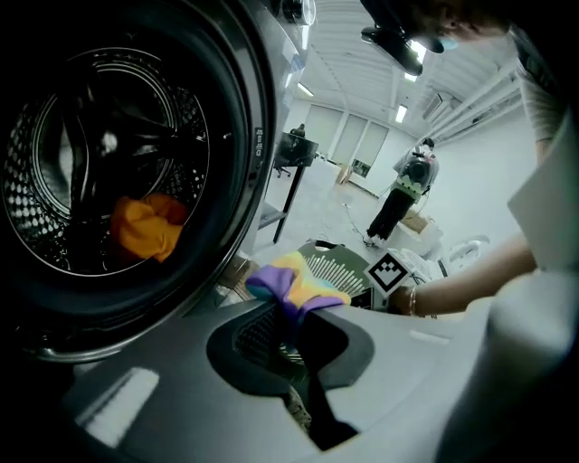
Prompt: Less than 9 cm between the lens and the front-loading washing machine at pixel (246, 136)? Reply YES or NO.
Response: NO

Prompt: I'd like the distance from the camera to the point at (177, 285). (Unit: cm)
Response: Roughly 21.5 cm

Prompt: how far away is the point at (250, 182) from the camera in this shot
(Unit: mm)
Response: Roughly 267 mm

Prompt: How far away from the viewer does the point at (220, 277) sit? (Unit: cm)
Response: Roughly 32.0 cm

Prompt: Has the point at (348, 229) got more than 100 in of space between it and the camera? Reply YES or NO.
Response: NO

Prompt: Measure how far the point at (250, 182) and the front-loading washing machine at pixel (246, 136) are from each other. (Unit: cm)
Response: Roughly 9.6 cm

